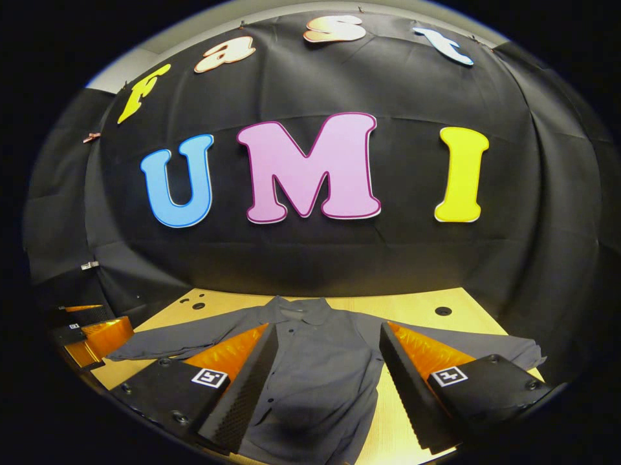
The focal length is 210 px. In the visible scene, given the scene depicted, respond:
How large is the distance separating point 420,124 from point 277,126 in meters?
0.38

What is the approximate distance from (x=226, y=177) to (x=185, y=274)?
46.7cm

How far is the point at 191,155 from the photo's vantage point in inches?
20.21

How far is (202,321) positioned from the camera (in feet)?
1.81

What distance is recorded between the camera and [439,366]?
65 millimetres

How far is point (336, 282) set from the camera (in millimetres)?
652

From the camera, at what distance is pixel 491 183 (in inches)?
17.63

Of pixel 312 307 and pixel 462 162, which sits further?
pixel 312 307

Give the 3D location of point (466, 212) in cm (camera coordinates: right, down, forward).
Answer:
(47.1, -7.5, 49.9)

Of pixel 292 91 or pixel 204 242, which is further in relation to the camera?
pixel 204 242

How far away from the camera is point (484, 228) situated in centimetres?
50.7

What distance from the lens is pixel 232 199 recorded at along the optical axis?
573mm

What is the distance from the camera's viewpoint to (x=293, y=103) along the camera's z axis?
446mm

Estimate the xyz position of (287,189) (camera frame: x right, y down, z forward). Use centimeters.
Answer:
(-6.1, -12.9, 53.4)

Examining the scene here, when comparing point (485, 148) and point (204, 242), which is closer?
point (485, 148)

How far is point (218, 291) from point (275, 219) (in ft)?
1.53

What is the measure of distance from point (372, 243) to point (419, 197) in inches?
7.96

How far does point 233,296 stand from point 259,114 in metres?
0.72

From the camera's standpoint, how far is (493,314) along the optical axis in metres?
0.54

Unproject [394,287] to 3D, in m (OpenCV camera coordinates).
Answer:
(0.283, 0.211, 0.641)

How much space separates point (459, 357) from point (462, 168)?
60.1cm
